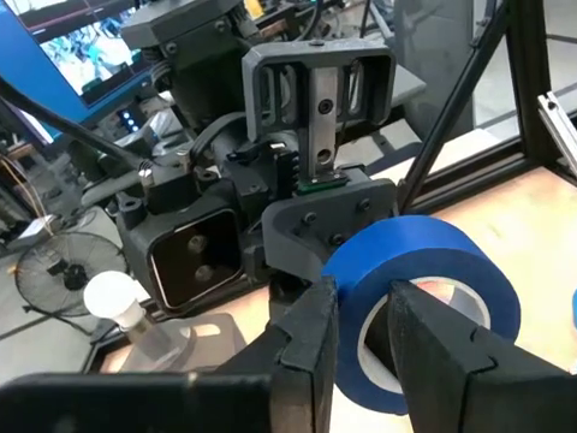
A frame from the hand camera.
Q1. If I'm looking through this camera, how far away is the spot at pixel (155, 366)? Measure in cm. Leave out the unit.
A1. 50.1

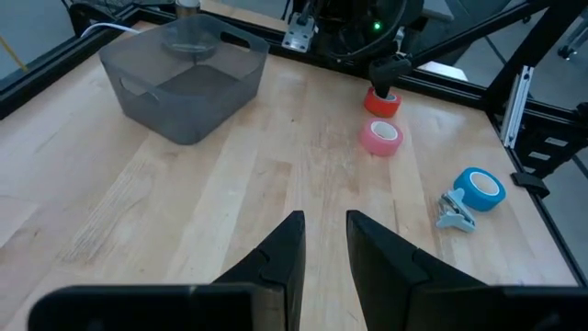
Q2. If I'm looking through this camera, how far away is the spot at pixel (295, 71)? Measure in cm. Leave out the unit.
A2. 56.2

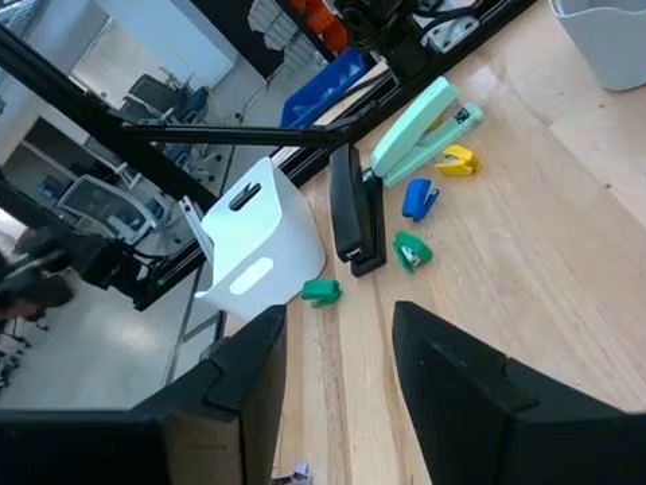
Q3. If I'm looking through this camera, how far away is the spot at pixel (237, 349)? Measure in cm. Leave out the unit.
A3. 7.6

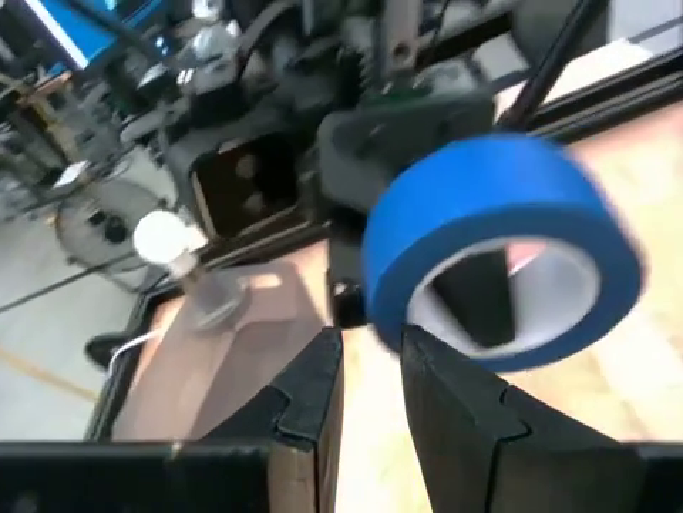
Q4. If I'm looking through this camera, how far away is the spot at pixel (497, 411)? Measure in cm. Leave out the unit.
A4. 6.7

